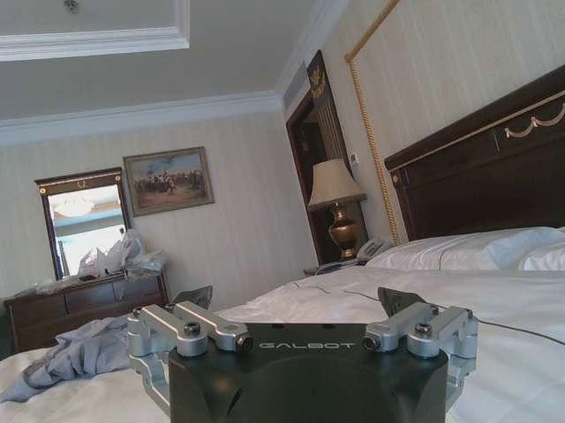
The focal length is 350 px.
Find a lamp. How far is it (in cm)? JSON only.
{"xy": [334, 187], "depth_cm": 238.5}
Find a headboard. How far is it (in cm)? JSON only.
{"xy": [489, 172], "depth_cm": 146.0}
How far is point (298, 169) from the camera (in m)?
3.809
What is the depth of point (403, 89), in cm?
195.0
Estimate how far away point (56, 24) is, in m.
2.347
